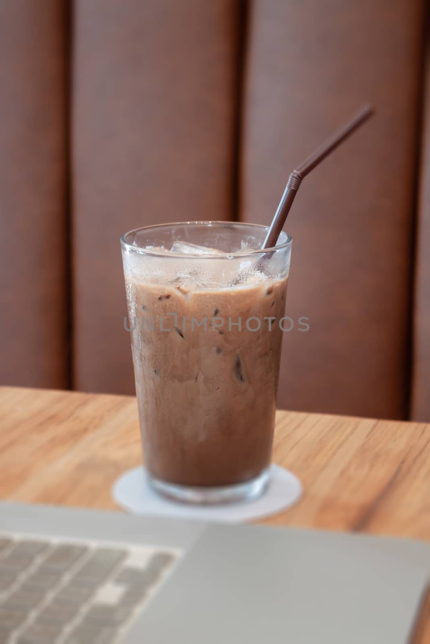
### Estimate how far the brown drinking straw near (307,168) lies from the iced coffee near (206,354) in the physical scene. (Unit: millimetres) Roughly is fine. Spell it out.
One hundred eleven millimetres.

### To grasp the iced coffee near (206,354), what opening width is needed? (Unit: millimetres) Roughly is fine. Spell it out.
Seventy-three millimetres.

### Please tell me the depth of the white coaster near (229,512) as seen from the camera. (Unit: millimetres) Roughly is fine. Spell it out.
Five hundred seventy millimetres.

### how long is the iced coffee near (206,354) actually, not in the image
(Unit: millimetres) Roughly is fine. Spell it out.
One hundred thirty-eight millimetres.

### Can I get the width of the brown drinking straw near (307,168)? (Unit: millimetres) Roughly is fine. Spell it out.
Six millimetres.

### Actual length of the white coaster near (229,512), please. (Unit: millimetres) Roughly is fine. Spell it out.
Ninety-three millimetres.

